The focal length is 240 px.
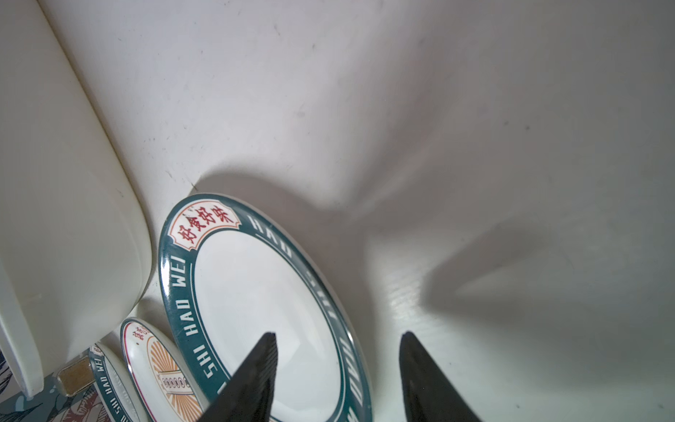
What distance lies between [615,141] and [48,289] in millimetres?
278

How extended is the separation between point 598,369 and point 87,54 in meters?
0.35

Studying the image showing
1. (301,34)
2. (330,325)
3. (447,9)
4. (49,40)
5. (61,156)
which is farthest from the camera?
(49,40)

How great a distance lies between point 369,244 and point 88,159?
22.1 cm

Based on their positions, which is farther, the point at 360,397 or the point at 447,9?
the point at 360,397

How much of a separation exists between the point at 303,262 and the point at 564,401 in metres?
0.11

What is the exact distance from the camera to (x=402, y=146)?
92 millimetres

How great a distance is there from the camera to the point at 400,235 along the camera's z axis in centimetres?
10.3

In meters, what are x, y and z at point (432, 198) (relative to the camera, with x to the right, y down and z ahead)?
(0.036, -0.005, 0.092)

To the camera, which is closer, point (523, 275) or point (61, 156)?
point (523, 275)

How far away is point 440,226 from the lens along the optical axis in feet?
0.31

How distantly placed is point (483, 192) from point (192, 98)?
15.7 centimetres

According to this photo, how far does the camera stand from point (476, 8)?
0.232ft

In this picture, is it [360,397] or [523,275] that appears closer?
[523,275]

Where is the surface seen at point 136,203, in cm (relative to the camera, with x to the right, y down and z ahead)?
(-16.7, -0.6, 20.3)

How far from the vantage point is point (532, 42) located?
6.7 centimetres

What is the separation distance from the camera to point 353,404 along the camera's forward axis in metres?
0.12

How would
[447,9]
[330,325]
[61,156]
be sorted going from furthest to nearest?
[61,156]
[330,325]
[447,9]

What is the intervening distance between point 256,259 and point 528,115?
145mm

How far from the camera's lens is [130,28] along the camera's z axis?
6.03 inches

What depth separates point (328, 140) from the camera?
0.11m

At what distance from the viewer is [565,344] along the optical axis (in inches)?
3.31

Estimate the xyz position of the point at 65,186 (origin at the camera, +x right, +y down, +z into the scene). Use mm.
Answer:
(-187, -16, 167)
